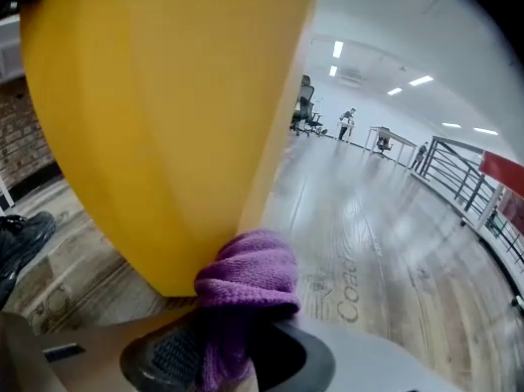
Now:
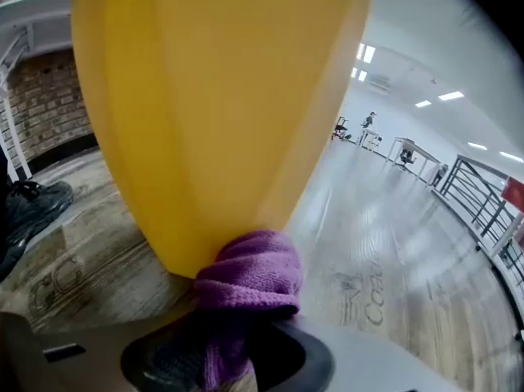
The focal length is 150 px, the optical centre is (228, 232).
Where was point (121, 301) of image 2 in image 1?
[107, 322]
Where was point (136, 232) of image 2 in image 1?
[115, 256]
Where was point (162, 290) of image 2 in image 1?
[141, 310]
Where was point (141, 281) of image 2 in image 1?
[122, 302]
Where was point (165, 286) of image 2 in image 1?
[144, 306]
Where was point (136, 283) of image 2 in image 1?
[118, 305]
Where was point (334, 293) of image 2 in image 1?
[304, 295]
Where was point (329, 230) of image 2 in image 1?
[300, 232]
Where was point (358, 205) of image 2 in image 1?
[332, 201]
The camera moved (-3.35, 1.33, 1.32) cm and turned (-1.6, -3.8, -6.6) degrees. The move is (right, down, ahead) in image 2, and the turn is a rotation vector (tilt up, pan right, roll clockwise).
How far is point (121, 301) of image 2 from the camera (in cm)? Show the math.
In image 1: (107, 322)
Lens distortion: too large to triangulate
Depth by eye ~ 14.0 cm
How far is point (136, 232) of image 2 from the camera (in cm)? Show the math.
In image 1: (115, 256)
Lens distortion: too large to triangulate
Depth by eye ~ 21.7 cm
